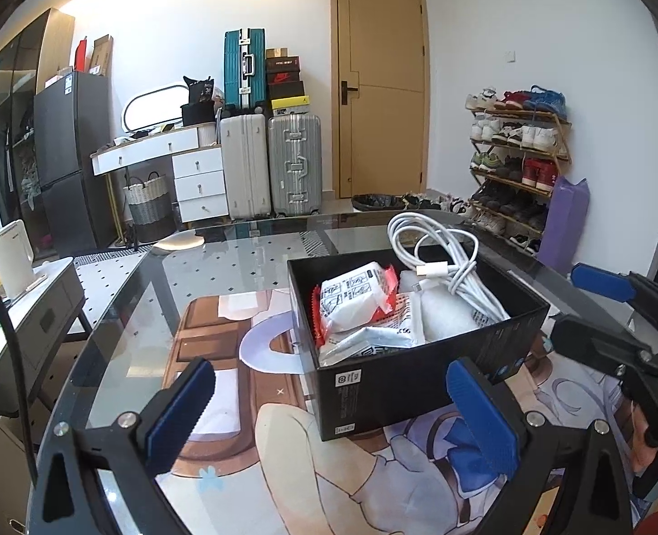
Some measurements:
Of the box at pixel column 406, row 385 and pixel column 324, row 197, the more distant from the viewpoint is pixel column 324, row 197.
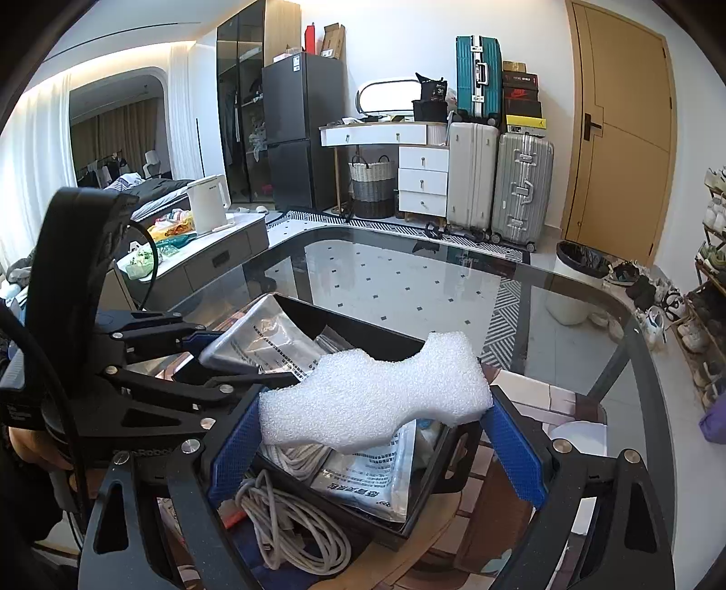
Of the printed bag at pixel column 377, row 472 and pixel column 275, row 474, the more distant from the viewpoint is the printed bag at pixel column 377, row 472.
